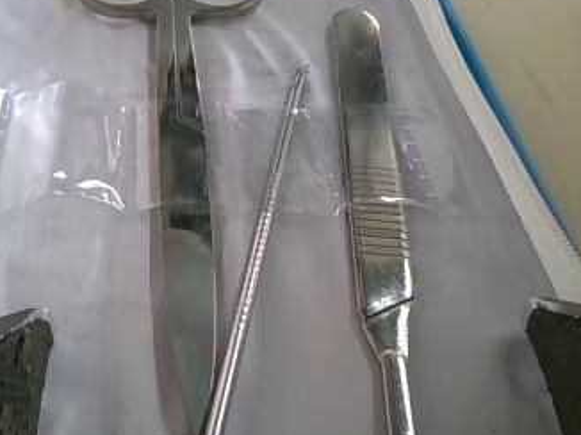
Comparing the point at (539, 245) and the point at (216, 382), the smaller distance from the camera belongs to the point at (216, 382).
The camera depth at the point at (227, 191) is 0.120 meters.
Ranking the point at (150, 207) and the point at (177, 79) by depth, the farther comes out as the point at (177, 79).
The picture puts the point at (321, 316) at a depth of 0.104 meters.
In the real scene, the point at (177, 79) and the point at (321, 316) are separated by 0.061 meters, point to point.
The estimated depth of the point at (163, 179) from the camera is 0.120 meters.
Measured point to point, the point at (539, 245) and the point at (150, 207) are 0.064 meters apart.
